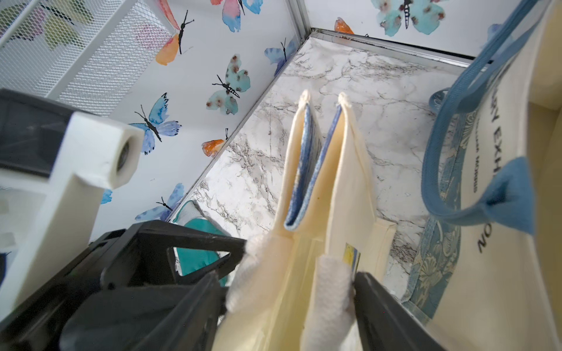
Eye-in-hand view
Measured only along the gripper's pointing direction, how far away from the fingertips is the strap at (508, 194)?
0.028 m

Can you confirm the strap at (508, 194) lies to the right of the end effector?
Yes

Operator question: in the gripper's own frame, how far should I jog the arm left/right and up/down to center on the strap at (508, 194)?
Right by 0.120 m, up by 0.032 m

